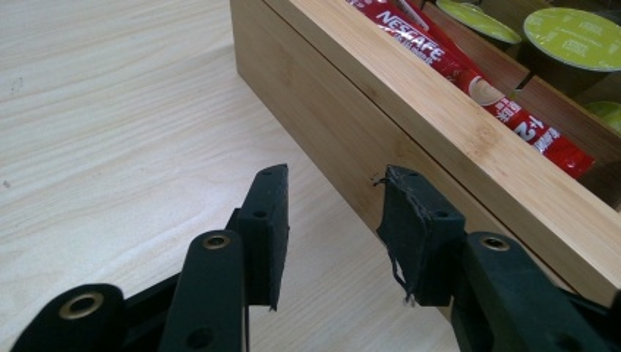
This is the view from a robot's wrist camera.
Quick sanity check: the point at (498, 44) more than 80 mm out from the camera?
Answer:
Yes
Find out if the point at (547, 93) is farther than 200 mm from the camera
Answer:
No
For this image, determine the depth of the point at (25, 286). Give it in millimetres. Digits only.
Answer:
148
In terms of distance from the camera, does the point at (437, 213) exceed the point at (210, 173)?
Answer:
No
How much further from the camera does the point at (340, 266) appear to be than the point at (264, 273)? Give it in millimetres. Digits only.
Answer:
89
